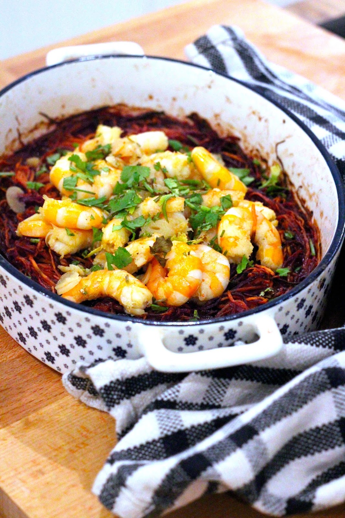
The cooked shrimp @ column 110, row 288 appears at a camera distance of 61.7 centimeters.
The depth of the white dish handle @ column 212, row 354 is 55.3 centimeters.
The spot at pixel column 126, row 355 is at a depth of 58.9 centimeters.
The camera is separated from the spot at pixel column 40, row 89 by 80.2 centimeters.
The photo places the spot at pixel column 69, row 442 at a depth of 59.8 centimeters.
The camera sees the spot at pixel column 59, row 332 at a depth of 59.5 centimeters.
